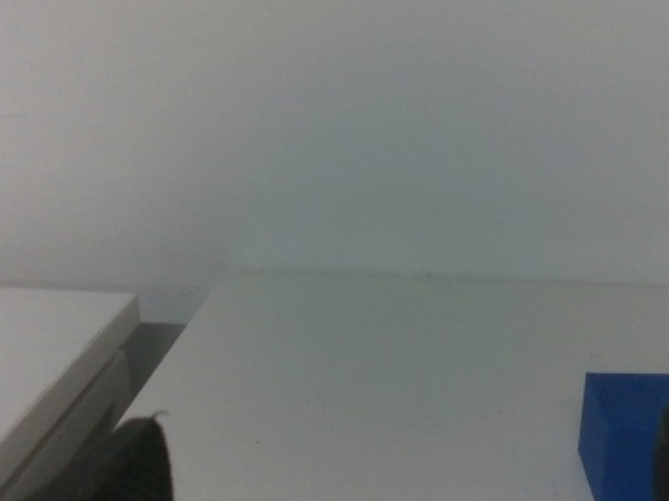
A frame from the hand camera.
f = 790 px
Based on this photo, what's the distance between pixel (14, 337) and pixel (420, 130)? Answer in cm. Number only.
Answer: 32.8
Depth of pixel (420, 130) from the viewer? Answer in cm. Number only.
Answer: 60.4
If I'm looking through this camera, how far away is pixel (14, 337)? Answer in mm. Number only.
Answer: 568
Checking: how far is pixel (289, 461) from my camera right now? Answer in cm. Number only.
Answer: 43.2
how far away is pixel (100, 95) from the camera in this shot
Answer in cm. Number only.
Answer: 63.0
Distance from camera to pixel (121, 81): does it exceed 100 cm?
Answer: no
